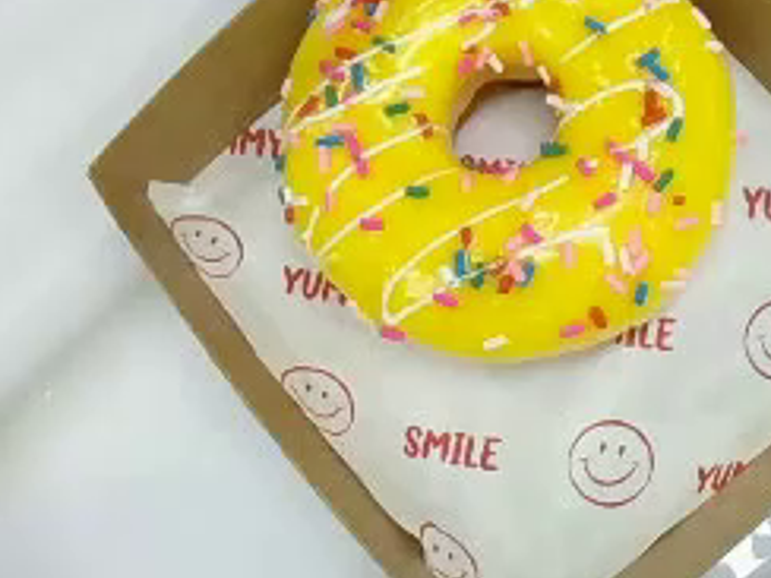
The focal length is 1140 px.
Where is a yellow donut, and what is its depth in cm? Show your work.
Pixel: (529, 263)
Endpoints: (285, 134), (731, 134)
Size in the image = 731 − 285 = 446 px
Actual size ≈ 8.7 cm
Depth = focal length × actual size / size in the image = 1140 × 8.7 / 446 = 22.2 cm
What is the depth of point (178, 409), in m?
0.25
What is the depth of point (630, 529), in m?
0.23
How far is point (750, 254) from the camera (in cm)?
23.0
